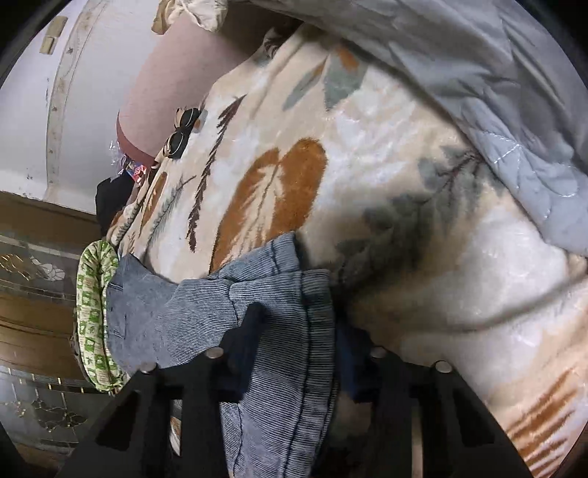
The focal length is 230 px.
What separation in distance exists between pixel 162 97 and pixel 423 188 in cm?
53.7

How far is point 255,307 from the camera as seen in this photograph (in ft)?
0.371

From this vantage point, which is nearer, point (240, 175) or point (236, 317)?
point (236, 317)

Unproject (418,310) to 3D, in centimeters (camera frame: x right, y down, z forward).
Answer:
(6.2, 2.9, 9.6)

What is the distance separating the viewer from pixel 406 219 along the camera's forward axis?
0.108 meters

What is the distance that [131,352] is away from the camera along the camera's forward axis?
0.278m

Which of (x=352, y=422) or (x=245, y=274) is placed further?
(x=245, y=274)

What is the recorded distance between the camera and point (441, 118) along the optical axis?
97 millimetres

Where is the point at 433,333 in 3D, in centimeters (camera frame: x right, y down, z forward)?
(6.8, 4.0, 8.8)

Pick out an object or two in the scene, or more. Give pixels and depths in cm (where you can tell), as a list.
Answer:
- green patterned roll (92, 313)
- hem cloth (286, 331): 11.3 cm
- dark hair clip (180, 135): 33.4 cm
- pink bolster (165, 81): 32.4 cm

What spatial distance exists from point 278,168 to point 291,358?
146mm

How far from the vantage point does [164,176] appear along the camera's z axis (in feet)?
1.300

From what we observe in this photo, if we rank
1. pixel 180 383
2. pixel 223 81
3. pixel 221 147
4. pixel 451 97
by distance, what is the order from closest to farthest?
pixel 180 383 → pixel 451 97 → pixel 221 147 → pixel 223 81

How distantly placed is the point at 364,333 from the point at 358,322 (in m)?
0.026

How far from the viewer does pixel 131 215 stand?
1.735ft

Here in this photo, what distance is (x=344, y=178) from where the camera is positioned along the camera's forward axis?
139 millimetres

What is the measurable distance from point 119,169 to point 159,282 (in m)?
0.573

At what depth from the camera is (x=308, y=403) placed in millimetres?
97
